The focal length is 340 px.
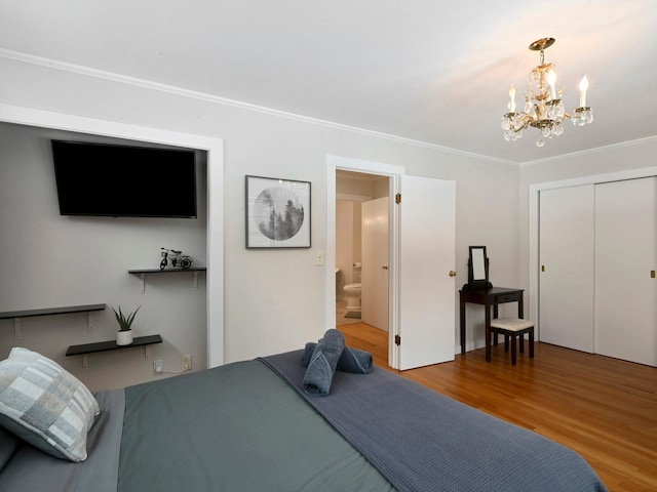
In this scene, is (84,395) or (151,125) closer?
(84,395)

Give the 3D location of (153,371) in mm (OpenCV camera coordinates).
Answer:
(-1445, 1038, 2812)

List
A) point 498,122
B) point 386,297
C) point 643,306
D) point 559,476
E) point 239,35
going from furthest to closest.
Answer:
point 386,297 → point 643,306 → point 498,122 → point 239,35 → point 559,476

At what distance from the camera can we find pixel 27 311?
93.4 inches

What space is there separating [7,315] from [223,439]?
6.80ft

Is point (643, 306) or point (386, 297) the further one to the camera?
point (386, 297)

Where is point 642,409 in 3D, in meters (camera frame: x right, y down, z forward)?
(2.47, 1.29, 2.68)

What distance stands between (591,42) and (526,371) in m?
2.94

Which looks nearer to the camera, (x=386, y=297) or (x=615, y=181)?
(x=615, y=181)

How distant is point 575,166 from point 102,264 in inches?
202

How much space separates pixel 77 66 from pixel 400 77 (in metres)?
2.05

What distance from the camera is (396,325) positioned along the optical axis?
3.56 metres

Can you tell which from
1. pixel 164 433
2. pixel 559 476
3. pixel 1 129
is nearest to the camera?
pixel 559 476

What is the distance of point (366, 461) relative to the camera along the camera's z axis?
3.41ft

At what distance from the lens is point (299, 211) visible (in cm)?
294

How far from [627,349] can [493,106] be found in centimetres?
322

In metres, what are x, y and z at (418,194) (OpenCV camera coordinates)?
(0.95, -0.55, 3.59)

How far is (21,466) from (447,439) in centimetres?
131

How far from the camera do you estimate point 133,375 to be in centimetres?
275

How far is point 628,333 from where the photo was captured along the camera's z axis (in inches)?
149

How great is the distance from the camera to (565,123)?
320cm

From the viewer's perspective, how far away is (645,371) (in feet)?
11.4

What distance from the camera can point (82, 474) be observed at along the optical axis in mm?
1000
